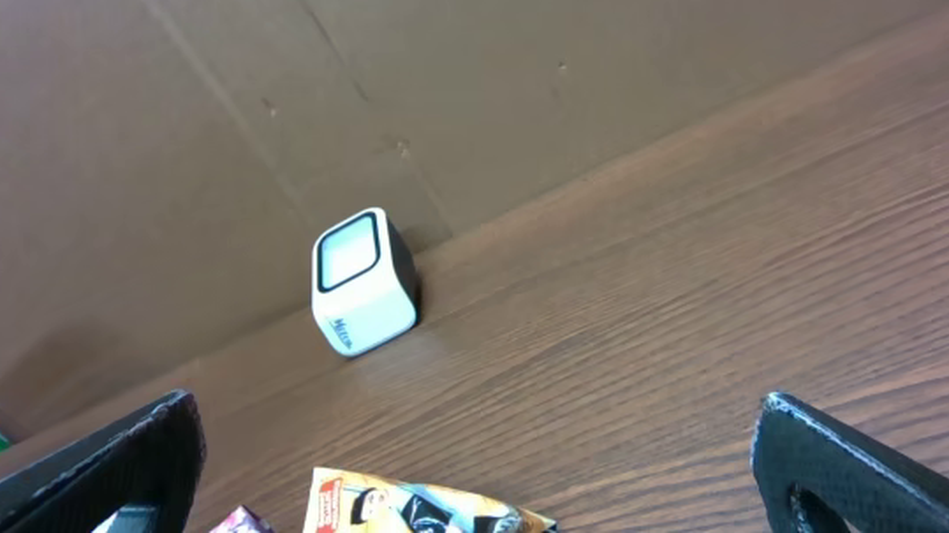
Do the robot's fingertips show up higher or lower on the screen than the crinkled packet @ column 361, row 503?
higher
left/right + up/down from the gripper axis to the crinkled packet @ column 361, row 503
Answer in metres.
left by 0.057 metres, down by 0.178 metres
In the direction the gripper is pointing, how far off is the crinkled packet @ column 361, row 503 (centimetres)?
~12.5 centimetres
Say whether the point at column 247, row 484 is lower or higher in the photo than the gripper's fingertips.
lower
